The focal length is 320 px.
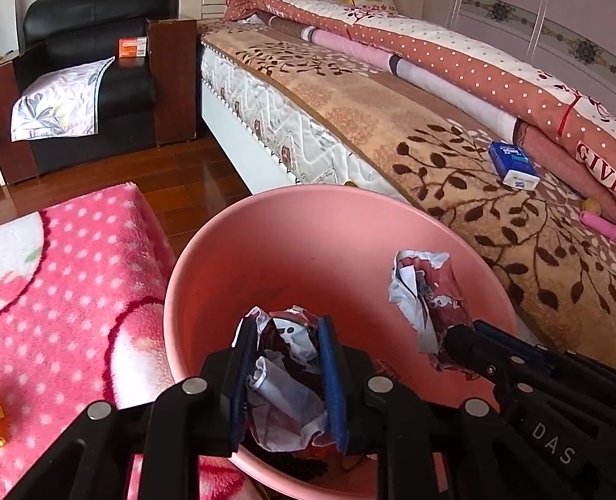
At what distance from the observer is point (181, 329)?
0.478 feet

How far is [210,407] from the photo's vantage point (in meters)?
0.071

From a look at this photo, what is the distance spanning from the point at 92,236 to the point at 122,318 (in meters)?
0.086

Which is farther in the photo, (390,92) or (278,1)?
(278,1)

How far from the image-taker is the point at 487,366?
127 mm

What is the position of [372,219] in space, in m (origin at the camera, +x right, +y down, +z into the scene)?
(0.053, -0.025, 0.260)

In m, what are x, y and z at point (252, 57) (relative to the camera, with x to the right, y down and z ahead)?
(-0.134, -0.484, 0.688)

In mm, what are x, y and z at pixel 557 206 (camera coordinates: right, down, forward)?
(349, -58, 341)

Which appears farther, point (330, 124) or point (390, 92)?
point (390, 92)

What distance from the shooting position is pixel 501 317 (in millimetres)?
193

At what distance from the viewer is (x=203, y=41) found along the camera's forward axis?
97.3cm

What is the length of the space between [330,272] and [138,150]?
120.0 cm

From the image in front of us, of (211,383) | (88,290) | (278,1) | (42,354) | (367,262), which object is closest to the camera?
(211,383)

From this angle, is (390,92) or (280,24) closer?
(390,92)

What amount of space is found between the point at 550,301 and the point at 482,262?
0.124 meters

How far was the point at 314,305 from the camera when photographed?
31.8cm

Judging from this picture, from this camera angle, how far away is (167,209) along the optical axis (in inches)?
38.21

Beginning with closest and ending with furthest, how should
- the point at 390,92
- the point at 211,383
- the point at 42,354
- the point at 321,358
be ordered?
the point at 211,383 < the point at 321,358 < the point at 42,354 < the point at 390,92

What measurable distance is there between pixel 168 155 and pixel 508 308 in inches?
50.44

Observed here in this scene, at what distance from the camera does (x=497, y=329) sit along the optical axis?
15.0 centimetres

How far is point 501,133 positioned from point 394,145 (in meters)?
0.245

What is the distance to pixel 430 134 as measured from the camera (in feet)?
1.398

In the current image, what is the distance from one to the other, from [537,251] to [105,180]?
128.5 cm
